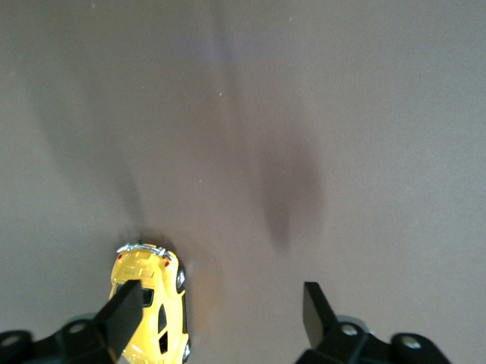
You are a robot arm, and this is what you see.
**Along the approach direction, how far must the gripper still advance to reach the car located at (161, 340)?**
2.9 cm in the pointing direction.

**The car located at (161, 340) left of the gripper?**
Yes

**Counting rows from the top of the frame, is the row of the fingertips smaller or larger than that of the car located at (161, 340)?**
The row number is smaller for the fingertips.

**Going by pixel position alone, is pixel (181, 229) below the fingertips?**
No.

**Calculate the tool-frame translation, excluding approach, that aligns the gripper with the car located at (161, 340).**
Go 4.5 cm to the left and 5.1 cm down.

